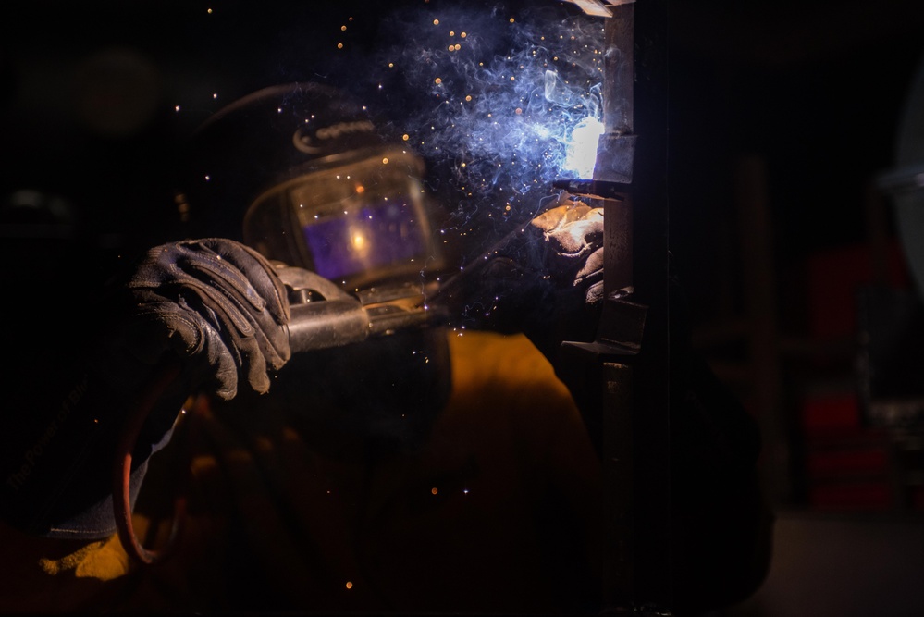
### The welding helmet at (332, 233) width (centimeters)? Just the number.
19.5

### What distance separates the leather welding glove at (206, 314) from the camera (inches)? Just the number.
29.4

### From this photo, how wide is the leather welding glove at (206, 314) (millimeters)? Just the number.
126

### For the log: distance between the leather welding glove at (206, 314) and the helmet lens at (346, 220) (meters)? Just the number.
0.141

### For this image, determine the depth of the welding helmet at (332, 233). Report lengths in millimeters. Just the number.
807

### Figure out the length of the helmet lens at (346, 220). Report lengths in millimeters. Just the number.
150

